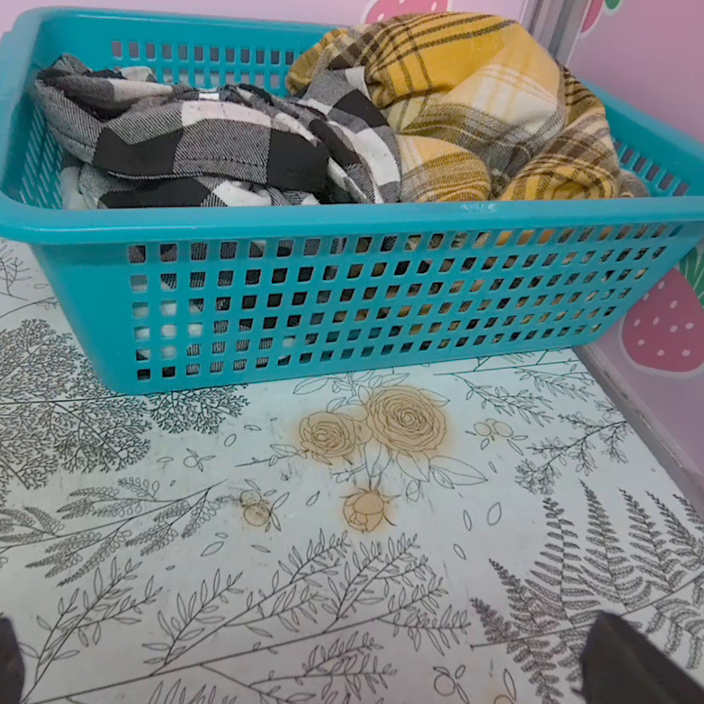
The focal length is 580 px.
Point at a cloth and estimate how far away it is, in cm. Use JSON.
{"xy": [229, 148], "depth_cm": 24.3}
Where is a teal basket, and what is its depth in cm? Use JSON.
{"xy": [223, 293], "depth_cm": 22.5}
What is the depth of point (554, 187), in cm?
27.7
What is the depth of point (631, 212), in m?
0.237
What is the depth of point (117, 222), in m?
0.182
